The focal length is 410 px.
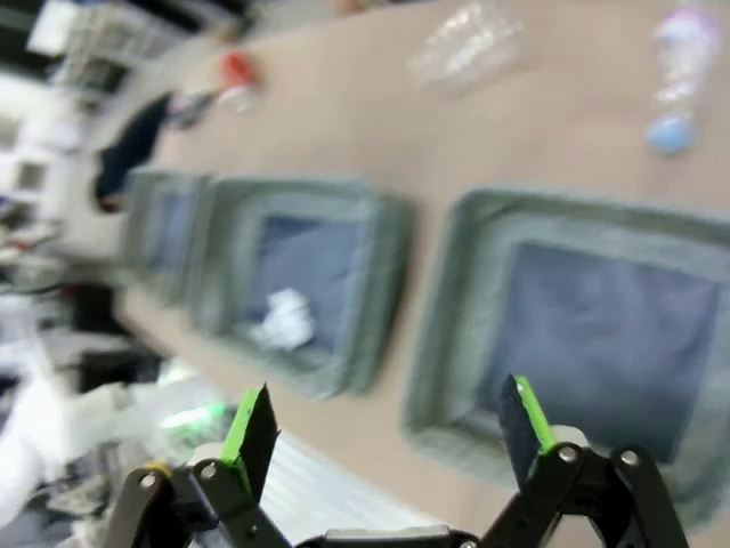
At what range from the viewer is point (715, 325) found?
25.3cm

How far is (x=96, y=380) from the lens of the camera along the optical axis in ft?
8.22

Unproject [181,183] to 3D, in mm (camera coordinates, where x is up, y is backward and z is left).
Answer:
(199, -761, 356)

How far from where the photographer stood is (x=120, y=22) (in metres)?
3.00

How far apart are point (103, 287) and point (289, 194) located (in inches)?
63.86

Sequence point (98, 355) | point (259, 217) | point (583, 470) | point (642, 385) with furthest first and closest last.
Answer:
1. point (98, 355)
2. point (259, 217)
3. point (642, 385)
4. point (583, 470)

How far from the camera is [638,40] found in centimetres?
29.8

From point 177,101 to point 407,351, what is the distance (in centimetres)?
82.3

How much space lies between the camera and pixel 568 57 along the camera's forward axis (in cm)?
34.7

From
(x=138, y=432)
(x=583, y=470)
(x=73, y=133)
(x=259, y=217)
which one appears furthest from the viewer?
(x=73, y=133)

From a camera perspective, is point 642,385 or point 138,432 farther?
point 138,432

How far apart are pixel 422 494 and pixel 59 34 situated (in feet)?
15.65

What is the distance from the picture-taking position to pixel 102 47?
319.1 cm

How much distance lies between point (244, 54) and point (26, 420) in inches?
32.65

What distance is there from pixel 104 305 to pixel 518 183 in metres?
1.94

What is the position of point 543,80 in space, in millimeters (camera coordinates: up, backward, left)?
(208, -365, -186)

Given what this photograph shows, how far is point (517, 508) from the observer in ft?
0.26

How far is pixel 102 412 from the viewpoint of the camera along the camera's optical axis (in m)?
0.69

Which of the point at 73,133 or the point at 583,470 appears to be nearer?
the point at 583,470

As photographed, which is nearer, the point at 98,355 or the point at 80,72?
the point at 98,355

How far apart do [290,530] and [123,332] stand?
1.56m

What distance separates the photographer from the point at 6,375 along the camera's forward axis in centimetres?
210.4

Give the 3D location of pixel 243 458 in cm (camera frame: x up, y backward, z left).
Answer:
(-4.9, -10.7, 3.3)
